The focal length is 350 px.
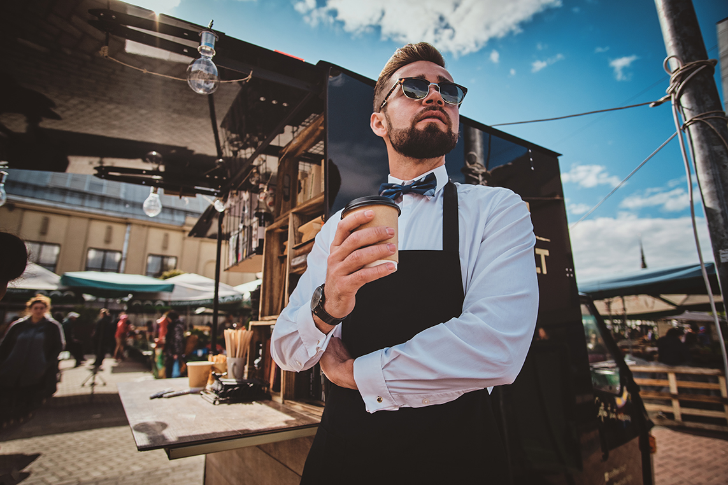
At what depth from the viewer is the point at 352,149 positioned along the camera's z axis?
217cm

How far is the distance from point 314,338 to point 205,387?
7.76 ft

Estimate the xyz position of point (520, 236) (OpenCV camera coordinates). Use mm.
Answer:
(550, -21, 1211)

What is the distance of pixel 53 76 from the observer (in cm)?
276

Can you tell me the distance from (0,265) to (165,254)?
980 inches

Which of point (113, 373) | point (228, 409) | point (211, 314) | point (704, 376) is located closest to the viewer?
point (228, 409)

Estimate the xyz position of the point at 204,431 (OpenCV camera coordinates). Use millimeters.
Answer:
(-814, 962, 1758)

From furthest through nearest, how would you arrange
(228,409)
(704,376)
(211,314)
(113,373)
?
1. (211,314)
2. (113,373)
3. (704,376)
4. (228,409)

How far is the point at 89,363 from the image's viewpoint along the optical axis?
13.8 m

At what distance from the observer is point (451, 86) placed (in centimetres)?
140

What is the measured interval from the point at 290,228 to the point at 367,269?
6.63ft

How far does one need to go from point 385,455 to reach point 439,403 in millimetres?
231

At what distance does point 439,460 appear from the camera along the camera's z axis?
3.40 ft

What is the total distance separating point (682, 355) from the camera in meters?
7.66

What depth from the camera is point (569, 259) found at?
2.92 meters

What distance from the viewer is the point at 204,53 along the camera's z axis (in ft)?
6.61

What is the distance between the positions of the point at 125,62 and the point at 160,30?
710 millimetres

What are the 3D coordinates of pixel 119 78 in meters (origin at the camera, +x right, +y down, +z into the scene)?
(-1.93, -1.29, 2.72)

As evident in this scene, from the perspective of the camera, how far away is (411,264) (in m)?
1.22

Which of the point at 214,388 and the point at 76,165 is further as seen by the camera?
the point at 76,165

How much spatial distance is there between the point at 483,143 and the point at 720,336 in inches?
79.0

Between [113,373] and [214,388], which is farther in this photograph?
[113,373]

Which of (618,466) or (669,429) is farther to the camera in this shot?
(669,429)
